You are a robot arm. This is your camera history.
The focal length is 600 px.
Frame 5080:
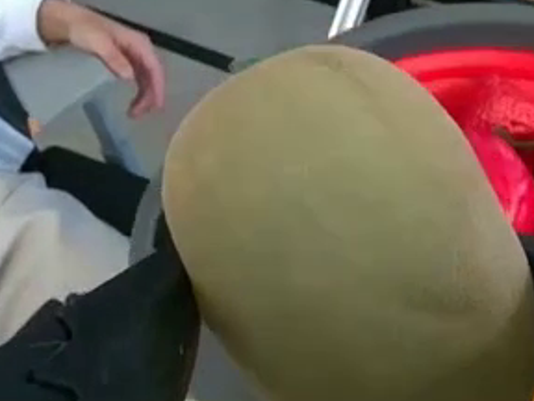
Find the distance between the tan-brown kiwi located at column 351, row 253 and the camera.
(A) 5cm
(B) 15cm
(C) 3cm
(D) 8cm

D

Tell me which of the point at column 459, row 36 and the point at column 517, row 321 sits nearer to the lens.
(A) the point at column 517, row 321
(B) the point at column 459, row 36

A

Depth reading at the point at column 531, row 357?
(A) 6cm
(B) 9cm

B

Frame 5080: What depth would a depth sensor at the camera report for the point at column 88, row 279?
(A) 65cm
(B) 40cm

A

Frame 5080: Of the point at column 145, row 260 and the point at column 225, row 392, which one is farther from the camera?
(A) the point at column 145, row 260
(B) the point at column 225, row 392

B

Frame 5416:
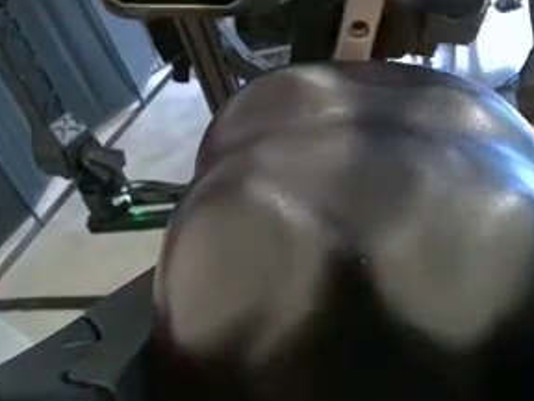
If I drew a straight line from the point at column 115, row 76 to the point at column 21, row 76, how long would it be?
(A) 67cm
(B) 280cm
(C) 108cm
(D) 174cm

B

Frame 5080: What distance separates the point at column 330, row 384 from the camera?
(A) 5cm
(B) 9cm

B

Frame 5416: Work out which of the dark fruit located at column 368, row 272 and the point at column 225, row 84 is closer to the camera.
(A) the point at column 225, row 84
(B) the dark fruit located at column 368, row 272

B

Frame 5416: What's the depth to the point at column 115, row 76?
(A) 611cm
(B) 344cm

B

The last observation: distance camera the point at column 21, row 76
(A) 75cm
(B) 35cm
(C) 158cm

A

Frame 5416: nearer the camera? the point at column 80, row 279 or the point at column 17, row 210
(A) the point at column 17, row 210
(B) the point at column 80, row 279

B

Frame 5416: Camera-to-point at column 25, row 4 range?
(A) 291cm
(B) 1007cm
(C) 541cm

A

